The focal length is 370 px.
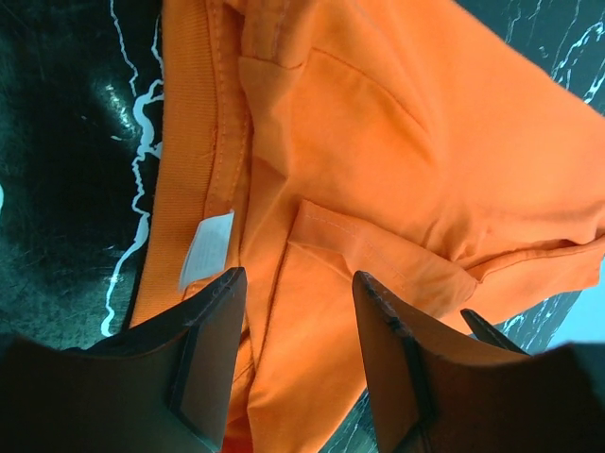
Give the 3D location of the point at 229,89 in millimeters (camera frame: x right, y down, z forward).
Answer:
(-25, -46, 121)

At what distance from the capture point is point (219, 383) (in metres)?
0.104

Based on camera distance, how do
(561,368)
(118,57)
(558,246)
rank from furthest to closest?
(558,246), (118,57), (561,368)

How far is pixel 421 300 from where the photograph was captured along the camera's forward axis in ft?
0.769

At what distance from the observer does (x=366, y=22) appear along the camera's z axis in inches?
4.44

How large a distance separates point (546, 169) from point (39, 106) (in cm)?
33.4

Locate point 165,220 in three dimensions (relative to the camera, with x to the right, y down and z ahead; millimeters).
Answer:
(-49, -3, 131)

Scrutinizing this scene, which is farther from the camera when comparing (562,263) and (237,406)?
(562,263)

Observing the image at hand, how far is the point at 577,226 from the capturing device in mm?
383

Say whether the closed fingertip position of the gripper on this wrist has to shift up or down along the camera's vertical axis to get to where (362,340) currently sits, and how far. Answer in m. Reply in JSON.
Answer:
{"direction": "down", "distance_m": 0.020}

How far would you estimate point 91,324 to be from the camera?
13.7cm

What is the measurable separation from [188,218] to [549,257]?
0.383m

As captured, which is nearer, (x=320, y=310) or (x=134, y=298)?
(x=134, y=298)

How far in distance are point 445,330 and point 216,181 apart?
90mm

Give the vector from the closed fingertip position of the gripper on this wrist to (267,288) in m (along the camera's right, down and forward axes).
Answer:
(-0.016, 0.008, 0.025)

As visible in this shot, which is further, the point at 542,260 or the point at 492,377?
the point at 542,260

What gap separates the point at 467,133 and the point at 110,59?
182 millimetres

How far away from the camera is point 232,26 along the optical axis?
113 millimetres

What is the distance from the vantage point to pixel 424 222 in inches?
8.77

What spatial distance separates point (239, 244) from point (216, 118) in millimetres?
54

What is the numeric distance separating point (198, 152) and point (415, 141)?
10.2 centimetres

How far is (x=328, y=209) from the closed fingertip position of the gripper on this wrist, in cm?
3.8

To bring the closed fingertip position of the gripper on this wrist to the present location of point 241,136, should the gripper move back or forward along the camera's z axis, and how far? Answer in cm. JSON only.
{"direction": "back", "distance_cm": 2.0}

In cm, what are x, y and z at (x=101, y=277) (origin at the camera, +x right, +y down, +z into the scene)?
(-7.3, 1.7, 13.1)

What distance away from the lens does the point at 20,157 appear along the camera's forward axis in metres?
0.102

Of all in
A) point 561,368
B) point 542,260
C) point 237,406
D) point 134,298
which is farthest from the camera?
point 542,260

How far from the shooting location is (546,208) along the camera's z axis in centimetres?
33.4
